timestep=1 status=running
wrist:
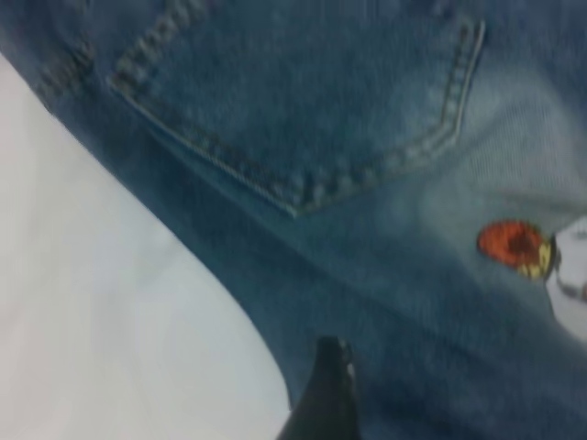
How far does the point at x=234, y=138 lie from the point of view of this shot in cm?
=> 22.6 centimetres
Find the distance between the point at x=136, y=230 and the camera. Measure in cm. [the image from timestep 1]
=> 26.2 centimetres
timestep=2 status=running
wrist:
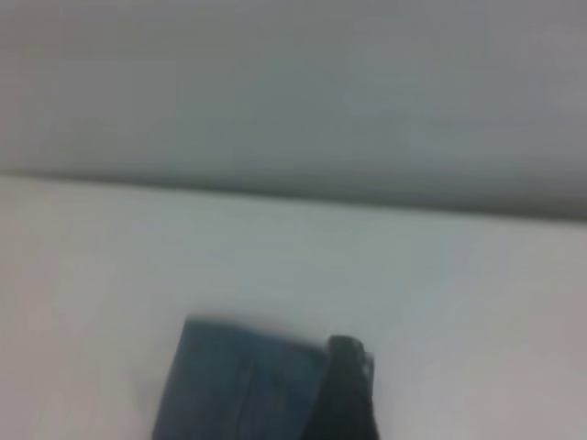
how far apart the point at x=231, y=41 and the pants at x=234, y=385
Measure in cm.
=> 39.4 centimetres
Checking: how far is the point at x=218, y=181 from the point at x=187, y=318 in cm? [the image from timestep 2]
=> 22.7 centimetres
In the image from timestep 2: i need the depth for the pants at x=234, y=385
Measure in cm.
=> 66.9 centimetres
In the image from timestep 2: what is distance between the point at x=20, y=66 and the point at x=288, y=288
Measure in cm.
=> 45.2 centimetres
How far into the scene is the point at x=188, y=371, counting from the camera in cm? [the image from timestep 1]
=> 24.8 centimetres
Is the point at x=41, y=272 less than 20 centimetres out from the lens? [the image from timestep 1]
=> no
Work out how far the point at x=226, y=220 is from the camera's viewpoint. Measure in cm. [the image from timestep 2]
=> 84.2 centimetres
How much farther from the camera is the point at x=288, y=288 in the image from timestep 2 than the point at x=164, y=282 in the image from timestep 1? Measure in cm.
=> 49.9 centimetres
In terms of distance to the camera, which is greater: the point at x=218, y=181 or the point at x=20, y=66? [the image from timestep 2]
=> the point at x=218, y=181
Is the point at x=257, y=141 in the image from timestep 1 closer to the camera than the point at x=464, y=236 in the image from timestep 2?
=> yes
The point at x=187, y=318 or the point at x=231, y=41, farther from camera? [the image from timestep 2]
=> the point at x=187, y=318
